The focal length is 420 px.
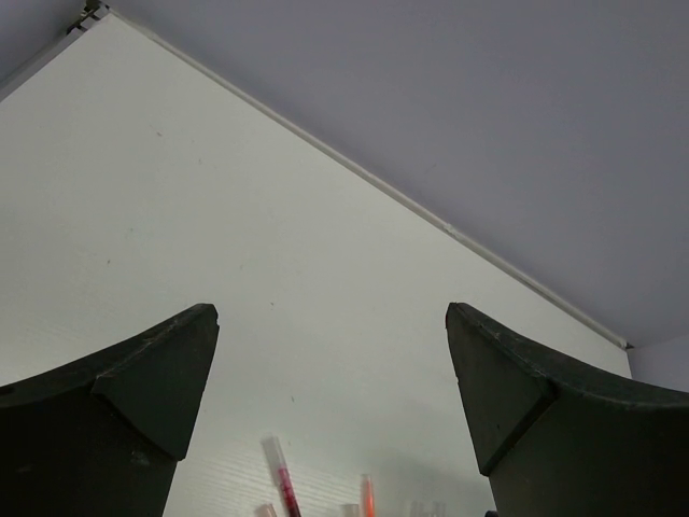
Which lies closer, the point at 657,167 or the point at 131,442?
the point at 131,442

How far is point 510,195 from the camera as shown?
67.1cm

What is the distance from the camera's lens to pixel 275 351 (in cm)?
45.5

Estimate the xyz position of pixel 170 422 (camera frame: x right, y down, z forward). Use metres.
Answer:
(-0.047, 0.042, 0.110)

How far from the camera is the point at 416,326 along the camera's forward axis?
1.919 ft

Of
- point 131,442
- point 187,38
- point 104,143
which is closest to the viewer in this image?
point 131,442

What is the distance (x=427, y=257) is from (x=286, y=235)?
0.24 meters

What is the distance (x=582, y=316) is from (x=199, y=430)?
77.7 cm

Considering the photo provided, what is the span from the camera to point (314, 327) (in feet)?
1.62

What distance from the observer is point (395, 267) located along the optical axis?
613 millimetres

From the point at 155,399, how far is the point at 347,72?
0.55m

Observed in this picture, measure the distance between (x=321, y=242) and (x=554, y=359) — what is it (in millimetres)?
474

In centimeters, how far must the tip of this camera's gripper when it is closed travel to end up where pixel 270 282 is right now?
34.8

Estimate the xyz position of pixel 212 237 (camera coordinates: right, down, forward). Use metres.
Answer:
(-0.151, -0.030, 0.472)

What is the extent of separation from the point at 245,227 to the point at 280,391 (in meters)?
0.19

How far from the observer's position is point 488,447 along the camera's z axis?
0.11 meters

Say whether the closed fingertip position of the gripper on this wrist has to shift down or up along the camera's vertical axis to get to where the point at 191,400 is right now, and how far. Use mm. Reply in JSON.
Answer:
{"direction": "down", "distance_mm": 24}

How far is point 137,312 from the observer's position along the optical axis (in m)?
0.39

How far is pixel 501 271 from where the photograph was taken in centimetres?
76.0

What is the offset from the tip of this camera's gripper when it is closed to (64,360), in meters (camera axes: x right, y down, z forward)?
(-0.230, 0.063, 0.197)

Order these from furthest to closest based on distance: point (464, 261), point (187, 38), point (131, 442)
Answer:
point (464, 261) > point (187, 38) > point (131, 442)

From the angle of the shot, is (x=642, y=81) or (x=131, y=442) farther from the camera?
(x=642, y=81)

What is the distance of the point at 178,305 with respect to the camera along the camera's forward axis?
41.9 cm

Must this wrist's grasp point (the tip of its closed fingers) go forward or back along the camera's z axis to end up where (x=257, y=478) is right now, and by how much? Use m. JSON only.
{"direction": "forward", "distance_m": 0.240}

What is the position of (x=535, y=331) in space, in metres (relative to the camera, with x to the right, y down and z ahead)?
(0.331, 0.118, 0.739)

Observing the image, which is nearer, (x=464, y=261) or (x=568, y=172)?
(x=568, y=172)

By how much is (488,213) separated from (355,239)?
262 mm
